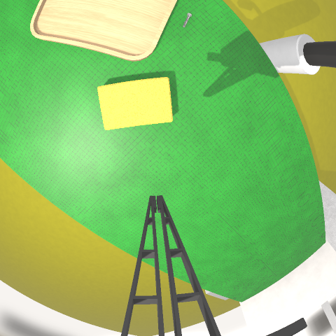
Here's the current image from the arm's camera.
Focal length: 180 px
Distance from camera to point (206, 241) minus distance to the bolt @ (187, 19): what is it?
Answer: ~8.9 inches
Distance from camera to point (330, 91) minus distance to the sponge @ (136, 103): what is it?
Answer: ~38.5 inches
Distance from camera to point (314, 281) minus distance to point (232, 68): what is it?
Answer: ~11.0 inches
